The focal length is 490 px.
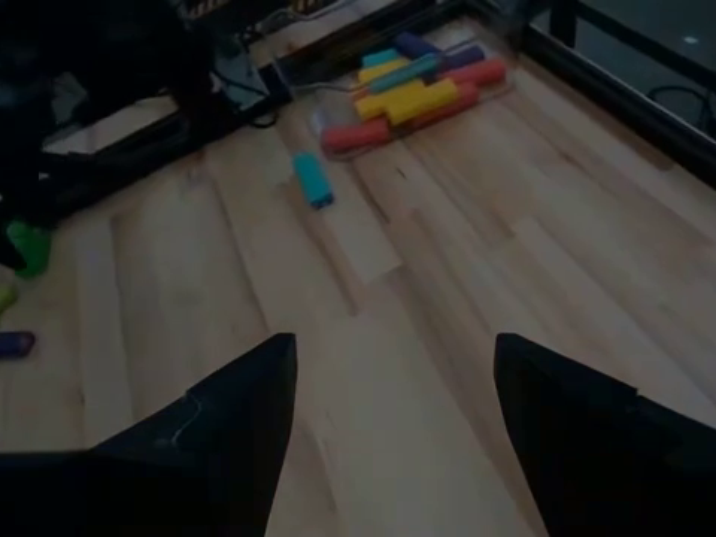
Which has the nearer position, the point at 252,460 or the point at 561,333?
the point at 252,460

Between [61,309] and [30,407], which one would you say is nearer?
[30,407]

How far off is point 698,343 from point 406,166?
29.9 cm

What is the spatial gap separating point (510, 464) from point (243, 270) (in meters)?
0.298

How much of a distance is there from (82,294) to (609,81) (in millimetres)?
590

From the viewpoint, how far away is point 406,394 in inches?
14.62

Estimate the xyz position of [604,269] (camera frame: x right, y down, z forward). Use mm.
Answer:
(197, 1, 389)

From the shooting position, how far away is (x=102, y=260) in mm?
548

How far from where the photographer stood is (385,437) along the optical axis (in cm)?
35.7

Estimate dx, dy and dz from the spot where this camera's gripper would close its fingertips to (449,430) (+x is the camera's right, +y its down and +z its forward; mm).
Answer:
(56, 97, 240)

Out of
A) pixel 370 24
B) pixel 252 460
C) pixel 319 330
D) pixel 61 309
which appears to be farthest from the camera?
pixel 370 24

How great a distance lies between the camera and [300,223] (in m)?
0.502

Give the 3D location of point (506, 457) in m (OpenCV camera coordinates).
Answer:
(0.101, 0.128, 0.330)

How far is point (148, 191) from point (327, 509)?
43.8 cm

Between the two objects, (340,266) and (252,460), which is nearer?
(252,460)

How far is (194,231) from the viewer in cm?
53.5

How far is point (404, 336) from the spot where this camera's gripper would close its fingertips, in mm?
294

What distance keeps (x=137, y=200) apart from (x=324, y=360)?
345 mm

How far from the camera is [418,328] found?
400 millimetres

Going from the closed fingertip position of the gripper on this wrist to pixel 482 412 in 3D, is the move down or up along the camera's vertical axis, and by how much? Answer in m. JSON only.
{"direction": "down", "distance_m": 0.084}

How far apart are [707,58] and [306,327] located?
1890 millimetres

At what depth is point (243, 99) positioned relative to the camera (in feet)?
2.043

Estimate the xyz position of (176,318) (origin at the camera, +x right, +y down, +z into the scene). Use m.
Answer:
(-0.176, 0.049, 0.471)

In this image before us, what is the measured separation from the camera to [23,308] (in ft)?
1.758

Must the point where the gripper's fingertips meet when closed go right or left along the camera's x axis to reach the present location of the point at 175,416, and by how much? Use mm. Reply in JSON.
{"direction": "left", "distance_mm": 35}

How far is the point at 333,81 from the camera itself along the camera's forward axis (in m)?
0.628

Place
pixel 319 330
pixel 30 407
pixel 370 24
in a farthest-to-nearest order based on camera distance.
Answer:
pixel 370 24 → pixel 30 407 → pixel 319 330
